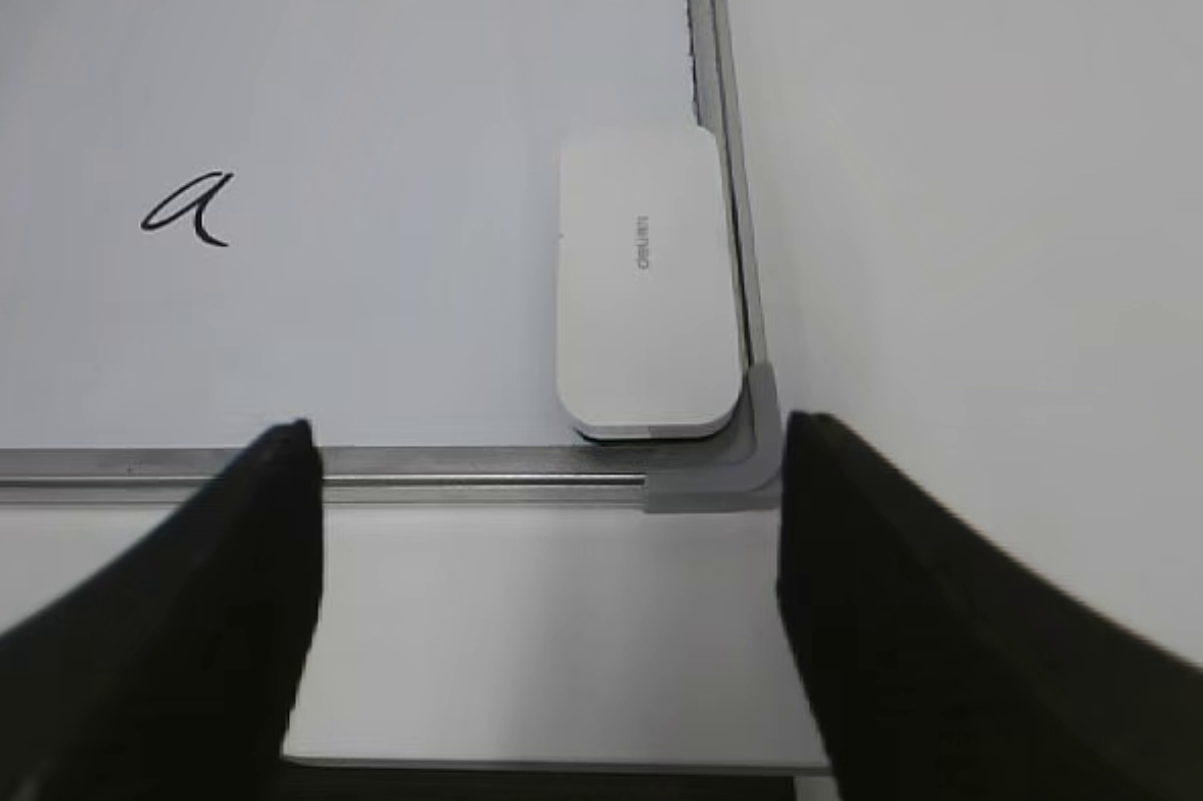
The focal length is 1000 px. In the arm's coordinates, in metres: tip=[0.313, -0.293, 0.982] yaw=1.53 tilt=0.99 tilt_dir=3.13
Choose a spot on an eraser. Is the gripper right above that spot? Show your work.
Eraser: pixel (647, 284)
Going straight down, the gripper lands at: (567, 733)
Gap right in the picture: about 0.030 m
Gap up in the picture: about 0.137 m
Picture right, in the arm's axes = (cos(yaw), sin(yaw)) = (cos(1.53), sin(1.53)) = (0.041, 0.999)
Picture up, in the arm's axes = (-sin(yaw), cos(yaw)) = (-0.999, 0.041)
Move = gap right * picture right + gap up * picture up = 0.030 * (0.041, 0.999) + 0.137 * (-0.999, 0.041) = (-0.136, 0.036) m
New position = tip + move = (0.313, -0.293) + (-0.136, 0.036) = (0.177, -0.257) m
Distance to move = sqrt((-0.136)^2 + 0.036^2) = 0.141 m
Lined up (within 0.02 m)? 0.141 >= 0.02, so no
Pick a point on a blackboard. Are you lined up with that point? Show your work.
Blackboard: pixel (390, 27)
Going straight down, the gripper lands at: (567, 733)
Gap right in the picture: about -0.078 m
Gap up in the picture: about 0.314 m
Picture right, in the arm's axes = (cos(yaw), sin(yaw)) = (cos(1.53), sin(1.53)) = (0.041, 0.999)
Picture up, in the arm's axes = (-sin(yaw), cos(yaw)) = (-0.999, 0.041)
Move = gap right * picture right + gap up * picture up = -0.078 * (0.041, 0.999) + 0.314 * (-0.999, 0.041) = (-0.317, -0.065) m
New position = tip + move = (0.313, -0.293) + (-0.317, -0.065) = (-0.004, -0.358) m
Distance to move = sqrt((-0.317)^2 + (-0.065)^2) = 0.324 m
Lined up (within 0.02 m)? 0.324 >= 0.02, so no
